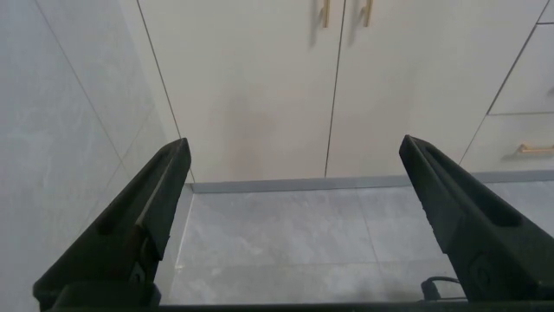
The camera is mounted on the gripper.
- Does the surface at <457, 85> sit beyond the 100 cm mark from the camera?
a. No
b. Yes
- a
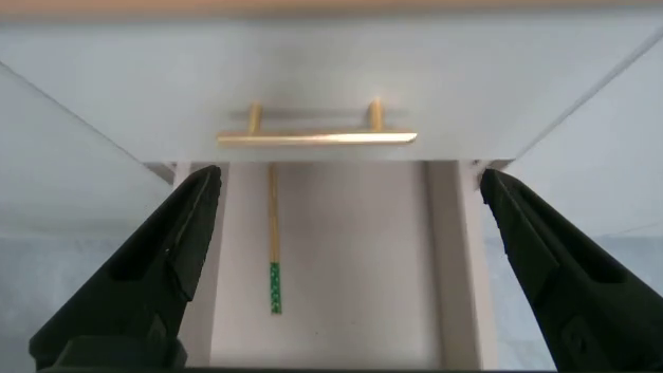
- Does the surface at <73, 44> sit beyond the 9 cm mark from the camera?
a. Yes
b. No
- a
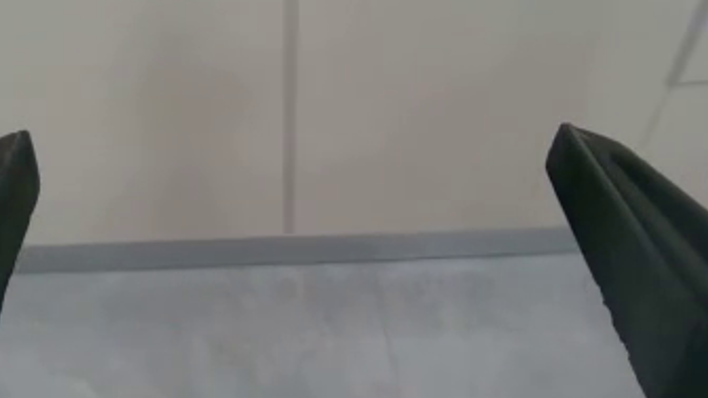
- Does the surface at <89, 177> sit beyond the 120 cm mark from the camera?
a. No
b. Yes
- a
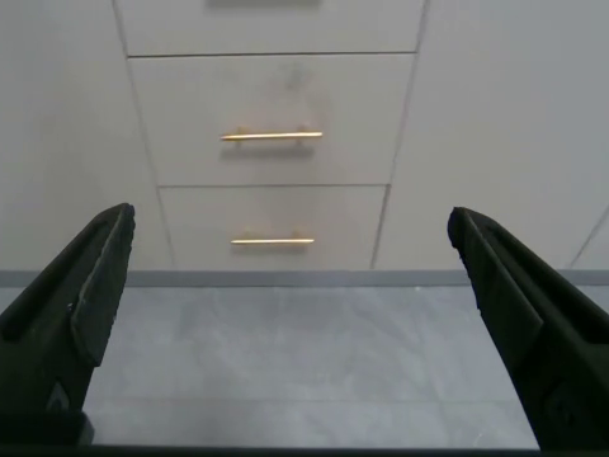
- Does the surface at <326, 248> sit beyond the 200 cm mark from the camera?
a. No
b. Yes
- a
